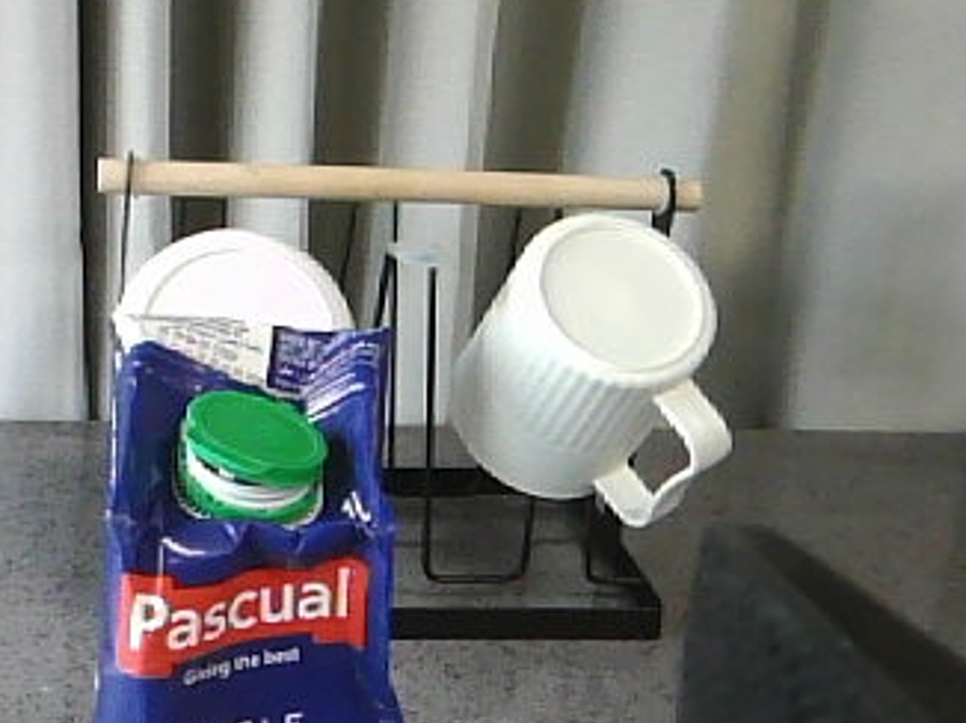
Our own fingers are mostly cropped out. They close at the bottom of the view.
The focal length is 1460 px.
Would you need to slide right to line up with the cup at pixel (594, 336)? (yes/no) Yes.
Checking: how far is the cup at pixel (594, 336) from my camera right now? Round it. The picture puts the cup at pixel (594, 336) at a depth of 53 cm.
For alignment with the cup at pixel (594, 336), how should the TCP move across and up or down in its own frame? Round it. The sideways and vertical offset from the gripper's axis to the cup at pixel (594, 336) is 11 cm right and 13 cm down.
